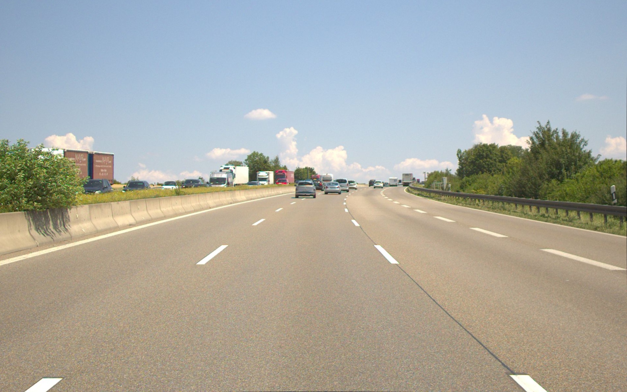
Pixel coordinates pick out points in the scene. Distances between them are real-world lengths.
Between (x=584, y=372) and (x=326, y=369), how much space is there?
211 cm

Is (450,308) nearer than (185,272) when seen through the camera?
Yes

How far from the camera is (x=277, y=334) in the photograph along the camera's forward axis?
11163 millimetres

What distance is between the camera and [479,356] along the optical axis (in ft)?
32.0

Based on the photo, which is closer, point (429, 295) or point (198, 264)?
point (429, 295)

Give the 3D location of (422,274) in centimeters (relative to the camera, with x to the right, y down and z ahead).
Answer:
(183, 135, 1848)

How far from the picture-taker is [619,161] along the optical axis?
57193mm

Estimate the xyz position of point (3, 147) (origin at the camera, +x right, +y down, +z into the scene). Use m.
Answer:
(-7.03, -1.01, 25.58)

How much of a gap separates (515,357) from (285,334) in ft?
8.25

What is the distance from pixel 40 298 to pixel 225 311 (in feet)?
8.92

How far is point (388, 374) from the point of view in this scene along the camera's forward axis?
885 cm

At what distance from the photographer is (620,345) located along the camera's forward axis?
10.7 metres

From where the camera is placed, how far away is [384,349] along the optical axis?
33.5ft

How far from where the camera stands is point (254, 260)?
834 inches

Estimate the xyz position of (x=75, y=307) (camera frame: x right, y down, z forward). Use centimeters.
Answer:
(-281, 137, 1338)

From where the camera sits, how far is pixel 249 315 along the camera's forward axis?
1267cm

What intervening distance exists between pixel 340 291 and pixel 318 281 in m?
1.75

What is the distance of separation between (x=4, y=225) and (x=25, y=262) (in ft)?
8.78

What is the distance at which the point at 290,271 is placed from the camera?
1878 centimetres

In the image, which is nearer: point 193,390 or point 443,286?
point 193,390

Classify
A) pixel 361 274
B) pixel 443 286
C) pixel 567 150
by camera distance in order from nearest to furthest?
pixel 443 286 → pixel 361 274 → pixel 567 150

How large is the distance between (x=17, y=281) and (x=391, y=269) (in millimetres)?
6382

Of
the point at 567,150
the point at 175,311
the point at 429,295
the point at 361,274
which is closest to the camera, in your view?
the point at 175,311
